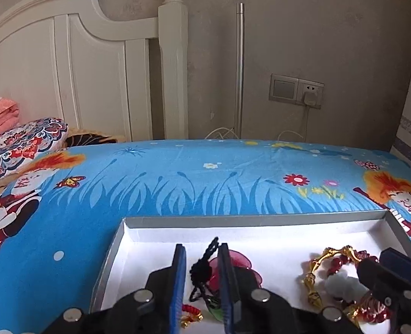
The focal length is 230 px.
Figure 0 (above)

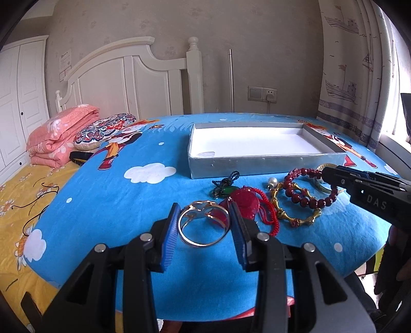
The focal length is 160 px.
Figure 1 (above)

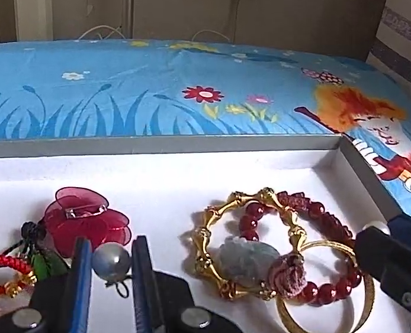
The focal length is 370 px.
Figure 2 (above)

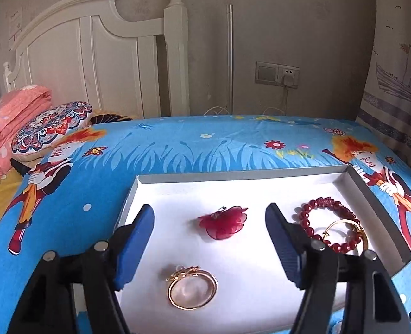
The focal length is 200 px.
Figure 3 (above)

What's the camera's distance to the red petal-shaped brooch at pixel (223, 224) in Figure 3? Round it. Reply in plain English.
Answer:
The photo places the red petal-shaped brooch at pixel (223, 224) in Figure 3 at a depth of 7 inches.
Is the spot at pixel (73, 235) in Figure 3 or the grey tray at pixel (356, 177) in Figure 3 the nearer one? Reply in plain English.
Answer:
Of the spot at pixel (73, 235) in Figure 3 and the grey tray at pixel (356, 177) in Figure 3, the shallower in depth is the spot at pixel (73, 235) in Figure 3.
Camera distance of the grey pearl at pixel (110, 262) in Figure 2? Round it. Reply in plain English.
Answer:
The camera's distance to the grey pearl at pixel (110, 262) in Figure 2 comes out to 4 inches.
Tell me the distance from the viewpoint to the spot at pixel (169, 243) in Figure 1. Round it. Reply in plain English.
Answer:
The spot at pixel (169, 243) in Figure 1 has a depth from the camera of 3 inches.
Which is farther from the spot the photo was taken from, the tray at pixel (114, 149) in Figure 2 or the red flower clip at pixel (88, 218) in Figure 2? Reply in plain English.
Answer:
Of the tray at pixel (114, 149) in Figure 2 and the red flower clip at pixel (88, 218) in Figure 2, the one sitting further away is the tray.
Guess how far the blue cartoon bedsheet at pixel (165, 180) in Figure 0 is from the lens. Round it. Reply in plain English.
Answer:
Measured from the camera, the blue cartoon bedsheet at pixel (165, 180) in Figure 0 is 12 inches away.
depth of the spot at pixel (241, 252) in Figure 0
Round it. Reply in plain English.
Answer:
The camera sees the spot at pixel (241, 252) in Figure 0 at a depth of 8 inches.
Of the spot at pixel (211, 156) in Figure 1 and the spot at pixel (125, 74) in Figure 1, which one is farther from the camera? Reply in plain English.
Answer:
Between the spot at pixel (125, 74) in Figure 1 and the spot at pixel (211, 156) in Figure 1, the one lying at greater depth is the spot at pixel (125, 74) in Figure 1.
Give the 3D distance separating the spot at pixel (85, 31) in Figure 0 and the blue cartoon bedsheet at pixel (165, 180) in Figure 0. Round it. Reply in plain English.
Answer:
The spot at pixel (85, 31) in Figure 0 and the blue cartoon bedsheet at pixel (165, 180) in Figure 0 are 28 inches apart.
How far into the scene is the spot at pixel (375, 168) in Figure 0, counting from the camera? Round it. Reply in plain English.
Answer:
The depth of the spot at pixel (375, 168) in Figure 0 is 15 inches.
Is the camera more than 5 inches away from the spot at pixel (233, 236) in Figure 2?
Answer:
yes
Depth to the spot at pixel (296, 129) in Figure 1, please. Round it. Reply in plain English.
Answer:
The spot at pixel (296, 129) in Figure 1 sits 14 inches from the camera.
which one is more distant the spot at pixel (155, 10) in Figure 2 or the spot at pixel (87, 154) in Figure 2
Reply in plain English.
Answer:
Out of the spot at pixel (155, 10) in Figure 2 and the spot at pixel (87, 154) in Figure 2, the one further from the camera is the spot at pixel (155, 10) in Figure 2.
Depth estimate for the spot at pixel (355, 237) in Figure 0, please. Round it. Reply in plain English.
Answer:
Relative to the camera, the spot at pixel (355, 237) in Figure 0 sits at a depth of 8 inches.
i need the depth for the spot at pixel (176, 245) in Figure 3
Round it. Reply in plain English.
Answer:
The spot at pixel (176, 245) in Figure 3 has a depth from the camera of 7 inches.
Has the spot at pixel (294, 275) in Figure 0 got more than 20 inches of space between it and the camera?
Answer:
no
